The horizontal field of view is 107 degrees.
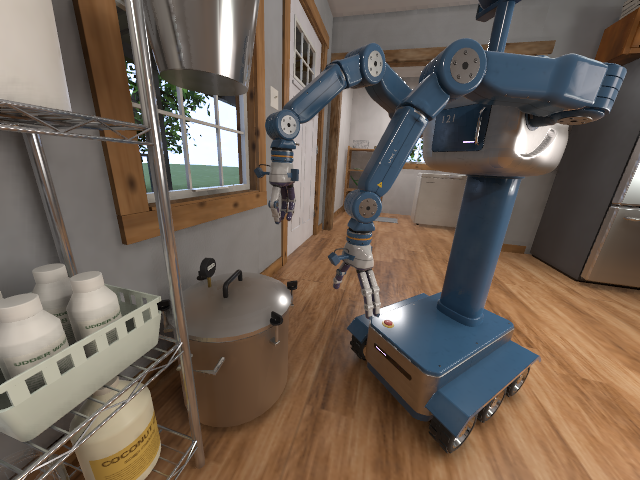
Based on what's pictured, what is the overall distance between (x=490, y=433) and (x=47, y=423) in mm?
1182

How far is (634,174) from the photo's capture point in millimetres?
1724

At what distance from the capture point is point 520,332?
4.498 feet

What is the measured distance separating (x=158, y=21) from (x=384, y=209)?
4.813m

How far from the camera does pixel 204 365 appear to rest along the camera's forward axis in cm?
71.1

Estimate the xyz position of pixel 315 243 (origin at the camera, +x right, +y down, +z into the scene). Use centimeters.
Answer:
(-5.3, 4.1, 274.8)

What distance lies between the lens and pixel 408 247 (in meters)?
2.794

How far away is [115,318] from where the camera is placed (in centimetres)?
47.0

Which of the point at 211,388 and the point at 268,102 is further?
the point at 268,102

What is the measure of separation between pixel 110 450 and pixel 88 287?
35.4 cm

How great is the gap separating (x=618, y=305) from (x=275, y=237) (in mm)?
2616

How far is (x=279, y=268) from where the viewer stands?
6.634 feet

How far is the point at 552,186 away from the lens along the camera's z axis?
2520 mm

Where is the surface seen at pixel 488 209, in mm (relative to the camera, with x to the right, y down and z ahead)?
(600, -109, 838)

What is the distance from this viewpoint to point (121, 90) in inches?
26.87

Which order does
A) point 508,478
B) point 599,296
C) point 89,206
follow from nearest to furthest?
point 89,206
point 508,478
point 599,296

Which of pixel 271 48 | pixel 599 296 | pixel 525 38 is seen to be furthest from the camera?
pixel 525 38

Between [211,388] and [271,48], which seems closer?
[211,388]

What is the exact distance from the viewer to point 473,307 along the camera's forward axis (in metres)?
0.938

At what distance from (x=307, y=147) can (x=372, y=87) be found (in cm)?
179.6

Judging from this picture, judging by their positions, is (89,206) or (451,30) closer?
(89,206)

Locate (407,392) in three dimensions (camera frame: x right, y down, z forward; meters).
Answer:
(0.303, 0.529, 0.816)

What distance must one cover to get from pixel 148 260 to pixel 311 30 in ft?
7.926
